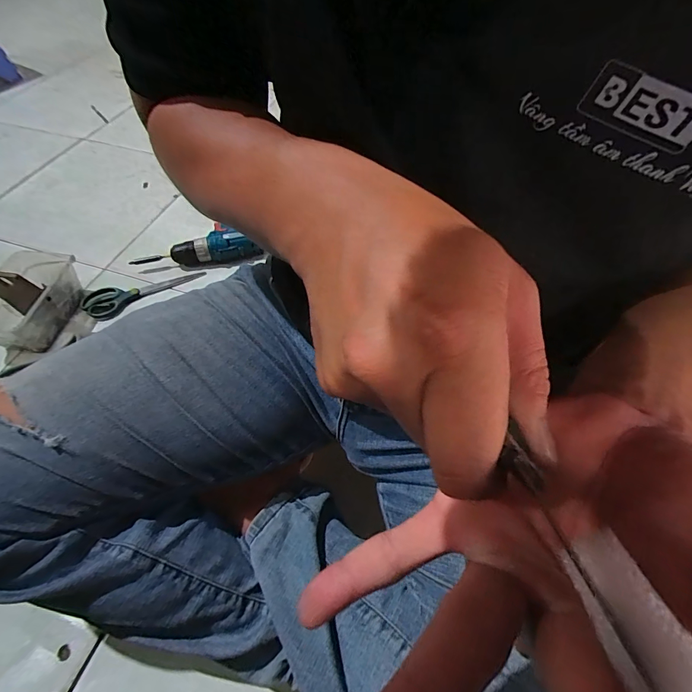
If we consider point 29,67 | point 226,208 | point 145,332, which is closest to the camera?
point 226,208

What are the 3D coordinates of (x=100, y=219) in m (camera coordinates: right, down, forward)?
(-0.546, -0.280, 0.857)

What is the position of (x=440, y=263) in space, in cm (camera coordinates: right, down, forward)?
(3.0, -2.6, 12.2)

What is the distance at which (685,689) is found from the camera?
6.9 centimetres

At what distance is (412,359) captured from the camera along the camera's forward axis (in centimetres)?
11.3

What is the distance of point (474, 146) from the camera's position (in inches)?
17.32

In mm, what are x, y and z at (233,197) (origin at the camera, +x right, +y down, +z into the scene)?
(-67, -88, 229)

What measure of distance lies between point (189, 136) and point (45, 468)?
0.284 m

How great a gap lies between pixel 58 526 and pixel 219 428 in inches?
5.77

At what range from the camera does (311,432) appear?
1.285 ft

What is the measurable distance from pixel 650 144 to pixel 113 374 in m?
0.393

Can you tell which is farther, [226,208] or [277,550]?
[277,550]

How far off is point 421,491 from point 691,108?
291 millimetres

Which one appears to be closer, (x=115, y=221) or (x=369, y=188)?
(x=369, y=188)

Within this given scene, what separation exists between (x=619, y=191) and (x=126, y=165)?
1.089m

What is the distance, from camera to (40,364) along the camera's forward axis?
1.188ft

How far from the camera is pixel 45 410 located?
32.5cm

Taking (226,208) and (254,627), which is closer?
(226,208)

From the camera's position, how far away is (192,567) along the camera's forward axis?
352mm

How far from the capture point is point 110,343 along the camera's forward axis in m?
0.358

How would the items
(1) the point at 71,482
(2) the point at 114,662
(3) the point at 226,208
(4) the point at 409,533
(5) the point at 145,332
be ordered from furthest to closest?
(2) the point at 114,662
(5) the point at 145,332
(1) the point at 71,482
(3) the point at 226,208
(4) the point at 409,533

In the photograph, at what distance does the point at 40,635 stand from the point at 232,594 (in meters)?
0.289

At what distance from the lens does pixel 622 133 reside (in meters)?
0.159
